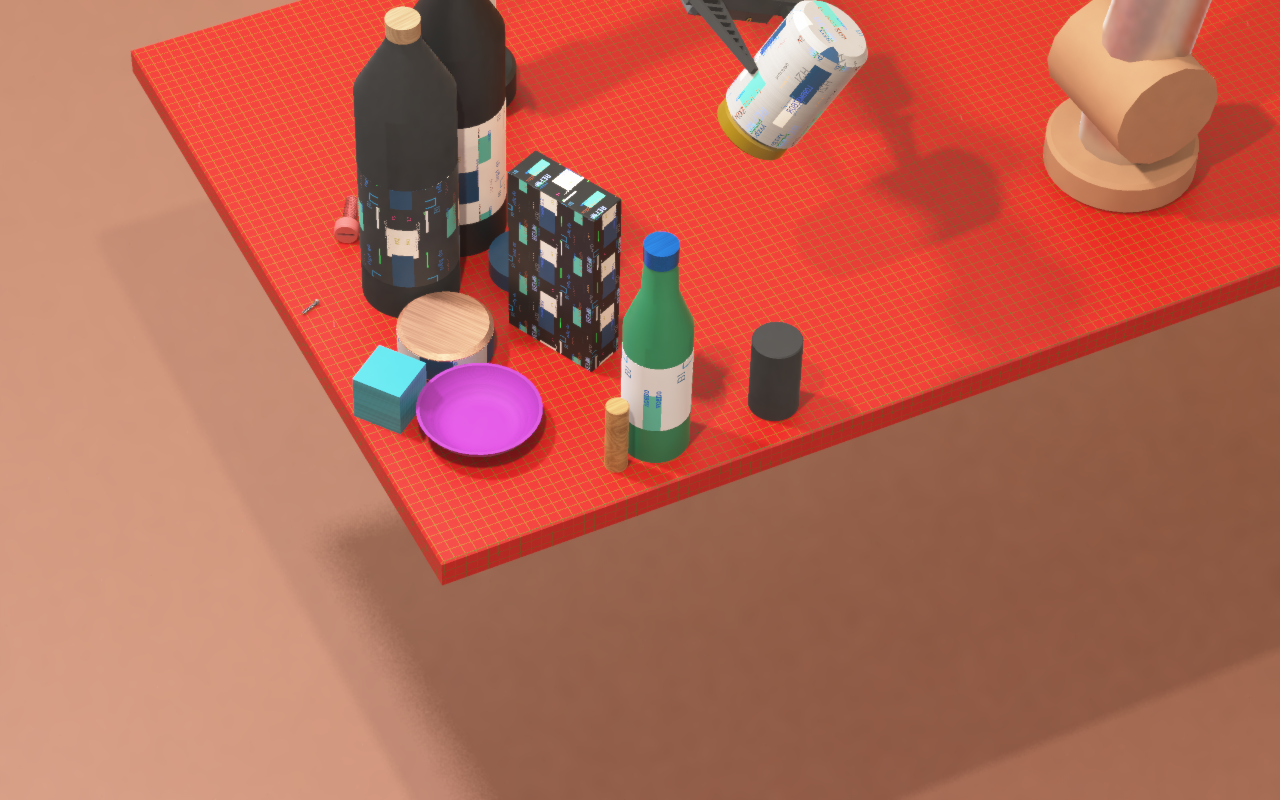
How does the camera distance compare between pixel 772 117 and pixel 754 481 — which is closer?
pixel 772 117

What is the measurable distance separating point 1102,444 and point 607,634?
0.647 m

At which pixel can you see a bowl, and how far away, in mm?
(479, 409), 3164 mm

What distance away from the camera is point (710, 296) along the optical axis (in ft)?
10.733

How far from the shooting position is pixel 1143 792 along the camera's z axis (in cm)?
391.6

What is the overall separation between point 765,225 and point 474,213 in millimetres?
271

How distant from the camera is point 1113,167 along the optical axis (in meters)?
3.348

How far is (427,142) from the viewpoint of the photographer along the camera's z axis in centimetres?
309.7

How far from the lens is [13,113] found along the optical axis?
181.82 inches

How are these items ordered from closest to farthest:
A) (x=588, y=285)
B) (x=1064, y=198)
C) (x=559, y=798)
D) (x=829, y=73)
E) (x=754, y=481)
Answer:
(x=829, y=73) < (x=588, y=285) < (x=1064, y=198) < (x=559, y=798) < (x=754, y=481)

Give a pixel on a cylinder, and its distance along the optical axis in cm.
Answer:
(616, 434), 308.7 cm

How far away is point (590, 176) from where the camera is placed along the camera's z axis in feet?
11.077

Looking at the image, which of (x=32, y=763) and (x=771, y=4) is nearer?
(x=771, y=4)

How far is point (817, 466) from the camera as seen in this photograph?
13.883ft

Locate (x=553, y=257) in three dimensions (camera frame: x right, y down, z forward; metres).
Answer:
(-0.074, -0.122, 3.139)

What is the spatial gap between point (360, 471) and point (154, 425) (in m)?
0.252

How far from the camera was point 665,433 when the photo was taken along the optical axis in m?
3.106

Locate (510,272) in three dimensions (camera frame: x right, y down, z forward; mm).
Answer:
(-113, -111, 3195)

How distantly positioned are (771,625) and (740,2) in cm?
119.3
